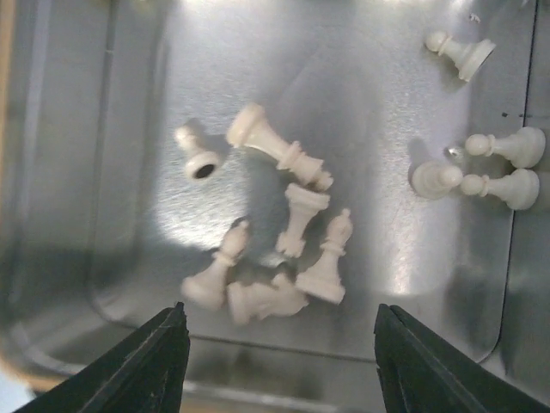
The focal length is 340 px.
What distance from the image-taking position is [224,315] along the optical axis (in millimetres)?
151

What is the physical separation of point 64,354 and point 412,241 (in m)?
0.137

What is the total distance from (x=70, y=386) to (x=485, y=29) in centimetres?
17.9

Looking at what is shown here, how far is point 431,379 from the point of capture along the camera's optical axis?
6.1 centimetres

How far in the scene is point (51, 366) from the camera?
107 millimetres

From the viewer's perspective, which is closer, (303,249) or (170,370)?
(170,370)

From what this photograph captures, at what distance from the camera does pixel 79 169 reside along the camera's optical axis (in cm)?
13.9

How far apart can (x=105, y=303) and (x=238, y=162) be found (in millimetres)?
91

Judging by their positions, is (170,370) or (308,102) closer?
(170,370)

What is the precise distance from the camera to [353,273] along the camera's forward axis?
0.468ft

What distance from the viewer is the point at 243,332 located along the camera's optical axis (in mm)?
150

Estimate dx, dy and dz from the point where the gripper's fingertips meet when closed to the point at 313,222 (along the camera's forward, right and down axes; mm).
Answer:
(48, 15, -27)

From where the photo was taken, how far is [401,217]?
0.460 feet

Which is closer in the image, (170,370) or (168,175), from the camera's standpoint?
(170,370)

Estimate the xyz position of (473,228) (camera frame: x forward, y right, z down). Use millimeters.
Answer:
(137, 83, 9)

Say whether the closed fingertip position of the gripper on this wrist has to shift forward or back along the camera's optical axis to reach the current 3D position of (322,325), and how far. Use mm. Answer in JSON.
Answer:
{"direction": "forward", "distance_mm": 51}

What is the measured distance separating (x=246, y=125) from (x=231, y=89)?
0.028 m

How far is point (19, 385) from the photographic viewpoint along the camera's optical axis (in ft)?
0.471

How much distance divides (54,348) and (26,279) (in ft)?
0.086

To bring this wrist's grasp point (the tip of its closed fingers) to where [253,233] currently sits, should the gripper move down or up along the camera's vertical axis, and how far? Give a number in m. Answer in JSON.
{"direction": "up", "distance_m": 0.022}

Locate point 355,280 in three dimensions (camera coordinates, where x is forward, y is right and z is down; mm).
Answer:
(143, 36, 31)

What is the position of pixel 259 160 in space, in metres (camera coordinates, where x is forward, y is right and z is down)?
(0.146, -0.005, -0.020)

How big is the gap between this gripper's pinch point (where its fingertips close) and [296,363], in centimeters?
6.1

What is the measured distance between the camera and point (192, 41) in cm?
14.8

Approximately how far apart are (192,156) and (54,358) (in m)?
0.087
